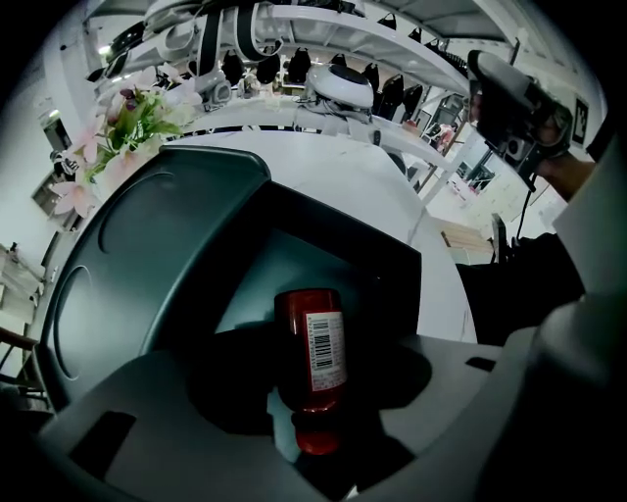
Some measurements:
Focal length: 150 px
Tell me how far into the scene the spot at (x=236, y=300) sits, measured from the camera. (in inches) ~4.4 in
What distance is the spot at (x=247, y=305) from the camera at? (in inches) ~4.4 in
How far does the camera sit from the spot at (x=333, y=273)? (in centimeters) ~14.0 cm
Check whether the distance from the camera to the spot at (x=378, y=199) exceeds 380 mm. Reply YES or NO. NO
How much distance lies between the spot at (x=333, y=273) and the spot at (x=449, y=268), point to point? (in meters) ~0.189 m
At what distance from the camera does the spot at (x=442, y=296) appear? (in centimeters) ~15.1 cm
